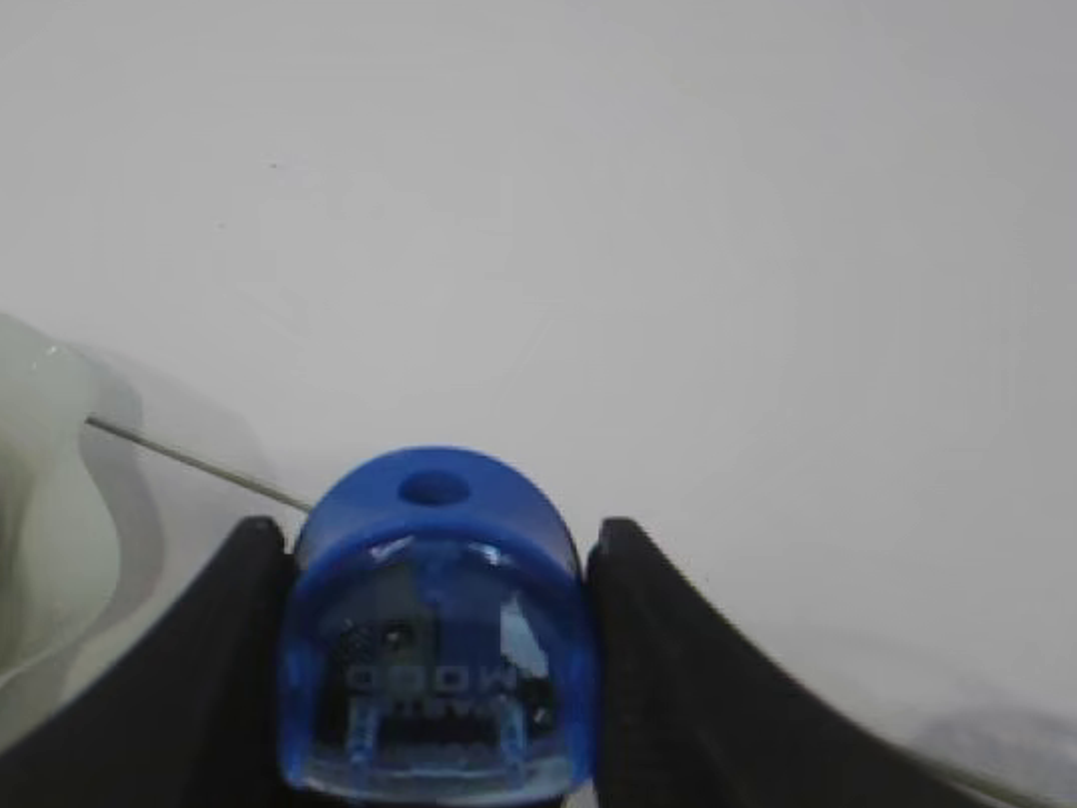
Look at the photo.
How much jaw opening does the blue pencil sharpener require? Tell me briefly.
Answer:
The real width of the blue pencil sharpener is roughly 33mm.
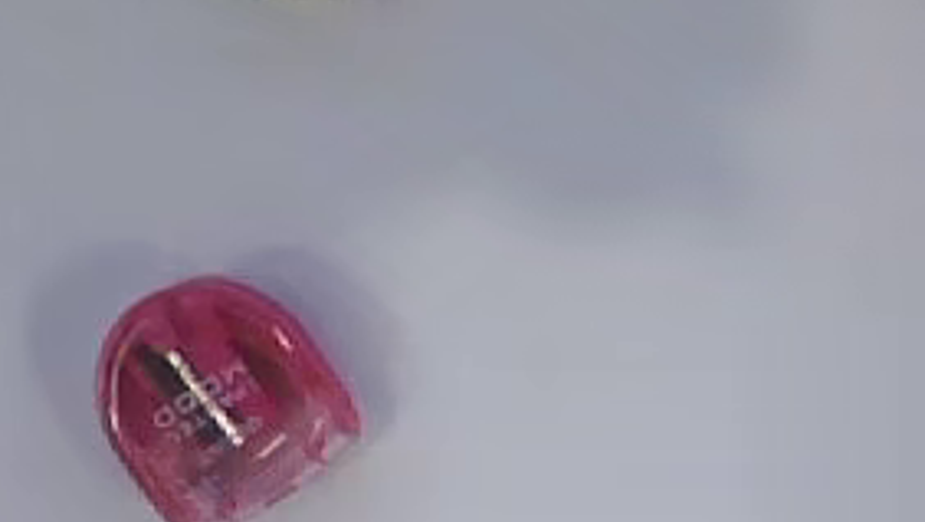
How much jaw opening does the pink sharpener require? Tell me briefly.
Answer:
The real width of the pink sharpener is roughly 37mm.
